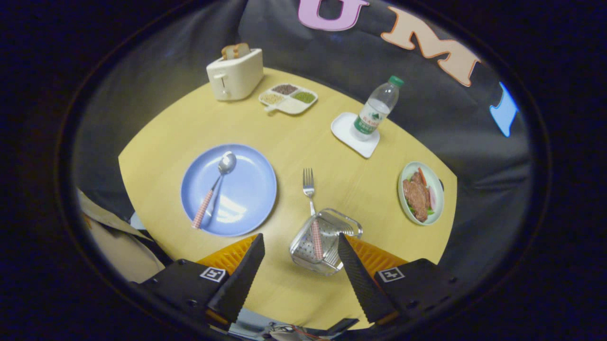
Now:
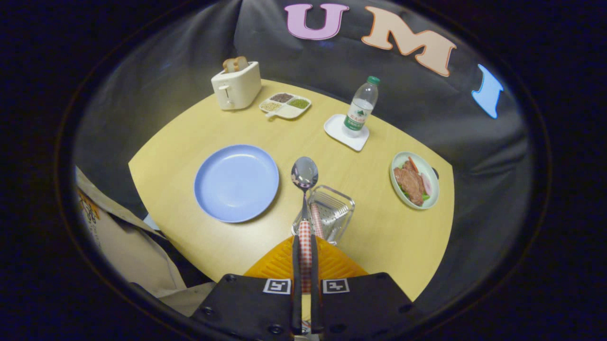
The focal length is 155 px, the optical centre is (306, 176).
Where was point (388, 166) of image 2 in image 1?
[396, 177]
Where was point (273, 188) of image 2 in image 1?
[270, 200]
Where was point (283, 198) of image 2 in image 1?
[281, 209]
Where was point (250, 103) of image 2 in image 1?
[249, 93]
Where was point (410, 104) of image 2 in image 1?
[425, 109]
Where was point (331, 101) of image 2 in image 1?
[340, 97]
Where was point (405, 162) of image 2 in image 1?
[414, 174]
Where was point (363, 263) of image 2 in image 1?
hidden
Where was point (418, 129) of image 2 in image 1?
[430, 136]
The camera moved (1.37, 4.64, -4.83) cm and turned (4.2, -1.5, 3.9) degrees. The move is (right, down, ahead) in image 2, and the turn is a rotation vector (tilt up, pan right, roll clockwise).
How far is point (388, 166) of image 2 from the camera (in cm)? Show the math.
Same point in image 1: (396, 177)
Lens distortion: too large to triangulate
Depth: about 42.2 cm
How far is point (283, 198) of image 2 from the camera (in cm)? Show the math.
Same point in image 1: (281, 209)
Lens distortion: too large to triangulate
Depth: about 34.4 cm
